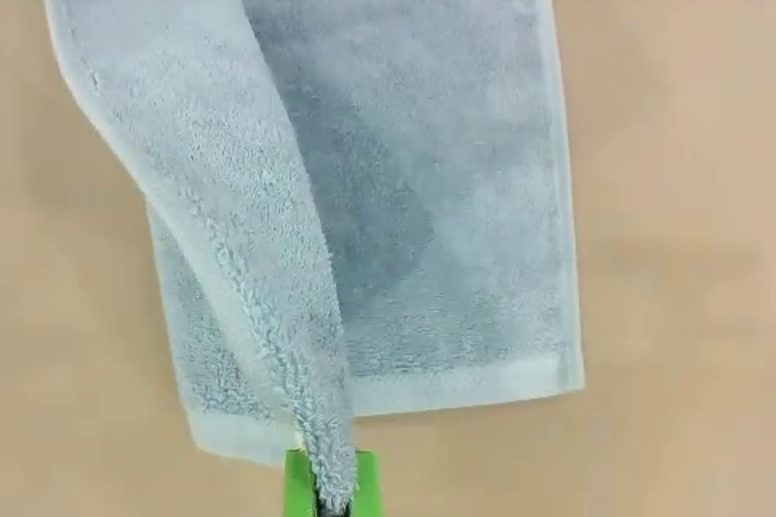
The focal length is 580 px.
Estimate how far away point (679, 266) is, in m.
0.23
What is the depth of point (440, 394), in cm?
25.4
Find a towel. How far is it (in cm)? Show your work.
Location: (364, 170)
Edge pixels: (151, 234), (571, 200)
Size in the image = sqrt((571 - 151)**2 + (234 - 200)**2) = 421 px
Real size ~ 18.3 cm
Depth = focal length * real size / size in the image = 580 * 18.3 / 421 = 25.2 cm
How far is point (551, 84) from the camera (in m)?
0.22
